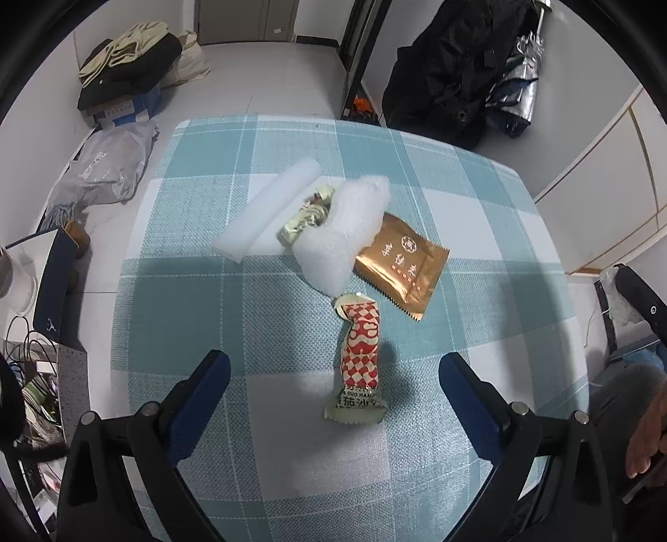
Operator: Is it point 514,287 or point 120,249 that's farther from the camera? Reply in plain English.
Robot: It's point 120,249.
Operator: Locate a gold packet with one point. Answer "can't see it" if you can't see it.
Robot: 400,264
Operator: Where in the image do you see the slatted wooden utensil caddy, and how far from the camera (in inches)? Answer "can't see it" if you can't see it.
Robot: can't see it
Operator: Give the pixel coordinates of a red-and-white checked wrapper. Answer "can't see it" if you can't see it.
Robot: 359,354
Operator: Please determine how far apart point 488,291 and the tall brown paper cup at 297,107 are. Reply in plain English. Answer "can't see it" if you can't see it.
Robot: can't see it
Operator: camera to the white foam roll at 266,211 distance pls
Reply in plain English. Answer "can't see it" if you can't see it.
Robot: It's 5.3 inches away.
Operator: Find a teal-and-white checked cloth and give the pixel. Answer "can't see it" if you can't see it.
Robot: 259,316
